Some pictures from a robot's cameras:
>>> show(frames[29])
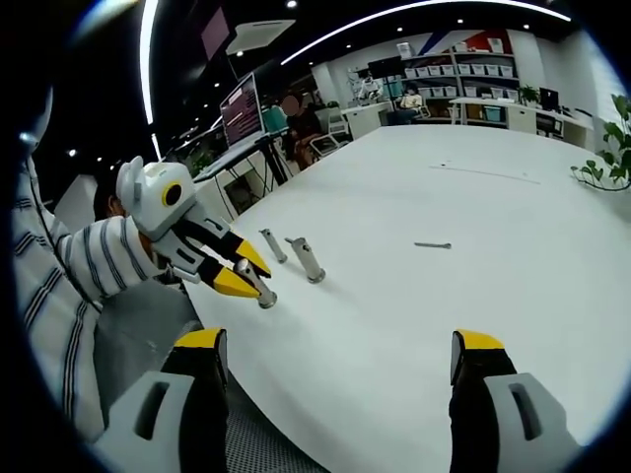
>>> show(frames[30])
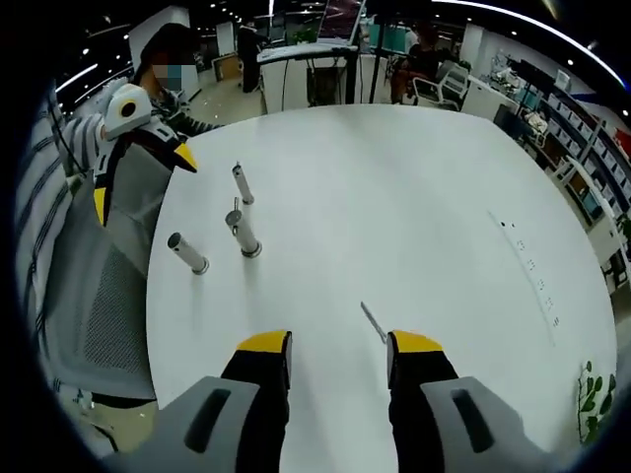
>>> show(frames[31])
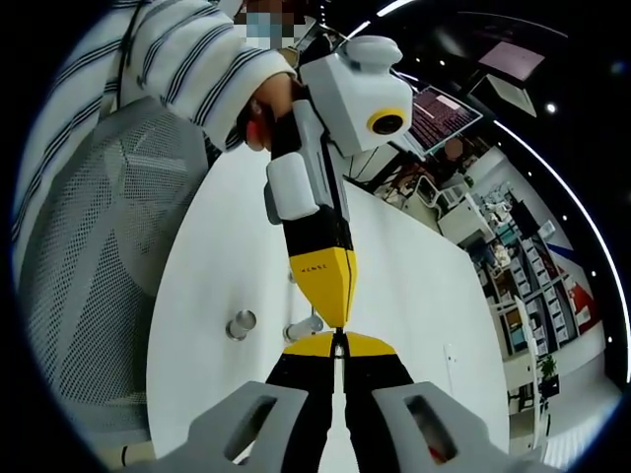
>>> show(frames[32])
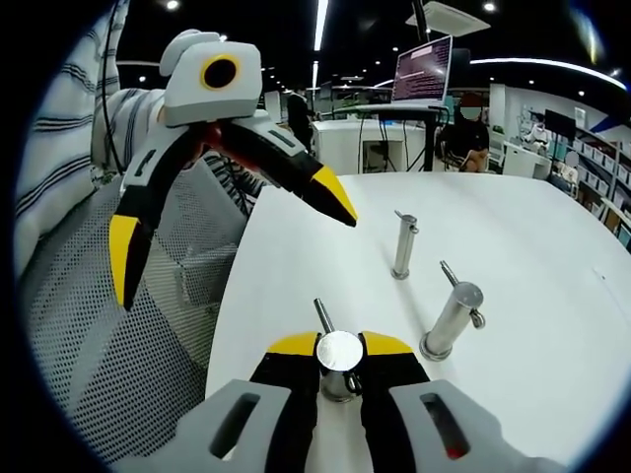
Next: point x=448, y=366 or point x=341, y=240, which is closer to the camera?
point x=448, y=366
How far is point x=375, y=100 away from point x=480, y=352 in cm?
578.2
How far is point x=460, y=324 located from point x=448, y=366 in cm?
4.8
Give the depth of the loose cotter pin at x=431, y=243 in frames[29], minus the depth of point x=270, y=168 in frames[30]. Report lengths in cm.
-6.4
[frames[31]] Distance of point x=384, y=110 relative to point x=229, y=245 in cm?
25.2
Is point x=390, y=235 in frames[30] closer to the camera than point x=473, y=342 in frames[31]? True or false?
True.
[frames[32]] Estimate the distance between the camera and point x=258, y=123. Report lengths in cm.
14.7
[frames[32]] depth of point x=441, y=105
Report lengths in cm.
39.8
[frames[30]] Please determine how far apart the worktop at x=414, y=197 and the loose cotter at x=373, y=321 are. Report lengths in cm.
19.9
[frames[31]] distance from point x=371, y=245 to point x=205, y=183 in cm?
35.6
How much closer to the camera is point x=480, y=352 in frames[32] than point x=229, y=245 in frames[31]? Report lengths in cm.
15.4
